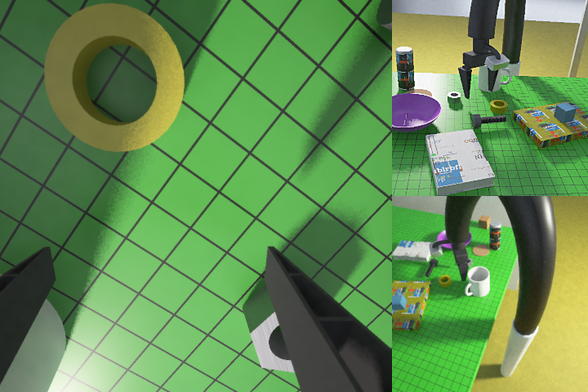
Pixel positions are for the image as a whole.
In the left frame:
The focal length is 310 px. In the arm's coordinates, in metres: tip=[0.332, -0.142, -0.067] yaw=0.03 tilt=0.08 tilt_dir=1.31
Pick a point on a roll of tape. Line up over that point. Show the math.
Roll of tape: at (76, 61)
Spot straight below the gripper: (161, 242)
Error right in the picture: about -0.029 m
Error up in the picture: about 0.083 m
Picture right, in the arm's axes = (cos(yaw), sin(yaw)) = (cos(0.03), sin(0.03)) = (1.000, 0.030)
Picture up, in the arm's axes = (-sin(yaw), cos(yaw)) = (-0.030, 1.000)
Move = error right * picture right + error up * picture up = -0.029 * (1.000, 0.030) + 0.083 * (-0.030, 1.000) = (-0.031, 0.082) m
Goal = tip + move = (0.332, -0.142) + (-0.031, 0.082) = (0.301, -0.060) m
Length of the move = sqrt((-0.031)^2 + 0.082^2) = 0.088 m
Lined up already (within 0.02 m)? 0.088 >= 0.02, so no
